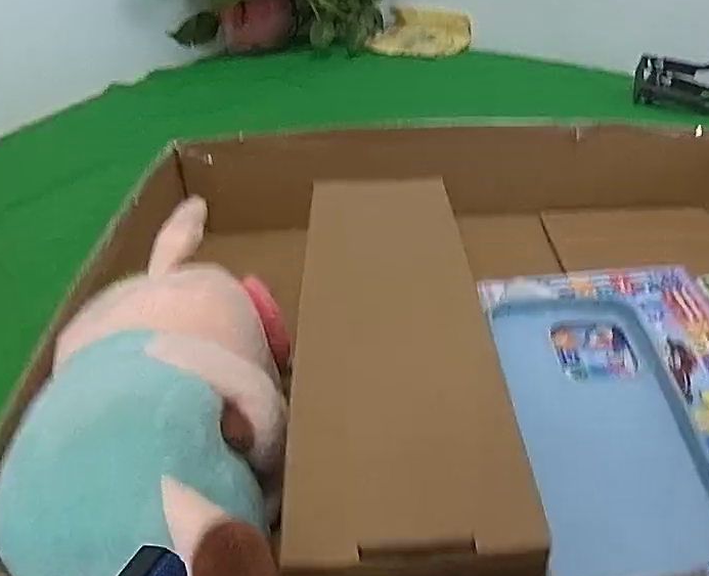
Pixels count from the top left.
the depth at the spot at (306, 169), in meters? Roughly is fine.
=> 0.44m
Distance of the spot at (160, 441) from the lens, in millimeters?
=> 172mm
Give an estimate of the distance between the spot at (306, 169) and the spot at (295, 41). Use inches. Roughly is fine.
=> 28in
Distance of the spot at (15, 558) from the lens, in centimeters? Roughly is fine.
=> 15cm
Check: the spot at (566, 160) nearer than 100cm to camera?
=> Yes
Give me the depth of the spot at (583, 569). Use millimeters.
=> 183mm
